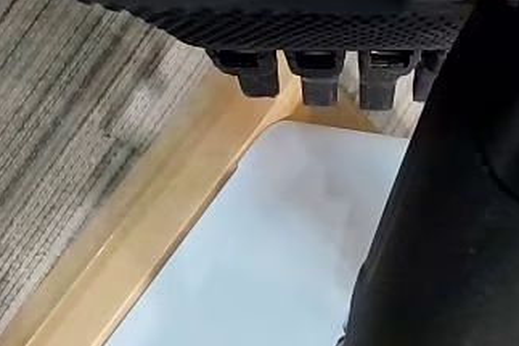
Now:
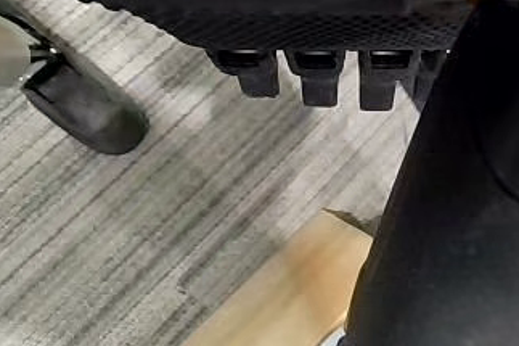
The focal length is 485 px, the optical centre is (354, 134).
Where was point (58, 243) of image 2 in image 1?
out of view
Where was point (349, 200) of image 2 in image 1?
hidden
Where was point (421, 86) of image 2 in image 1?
on the gripper
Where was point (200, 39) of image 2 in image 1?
on the gripper
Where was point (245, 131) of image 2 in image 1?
out of view
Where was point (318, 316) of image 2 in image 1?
[243, 128]
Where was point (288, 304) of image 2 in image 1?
[214, 126]
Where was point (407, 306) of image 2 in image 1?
on the gripper
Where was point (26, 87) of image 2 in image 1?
out of view
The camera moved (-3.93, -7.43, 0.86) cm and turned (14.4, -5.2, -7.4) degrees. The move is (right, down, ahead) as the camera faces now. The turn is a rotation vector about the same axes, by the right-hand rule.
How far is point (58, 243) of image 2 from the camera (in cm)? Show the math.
Match in image 1: out of view, so can't triangulate
Estimated depth ~ 51.3 cm
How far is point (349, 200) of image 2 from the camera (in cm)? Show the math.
Match in image 1: hidden, so can't triangulate
Estimated depth ~ 63.7 cm
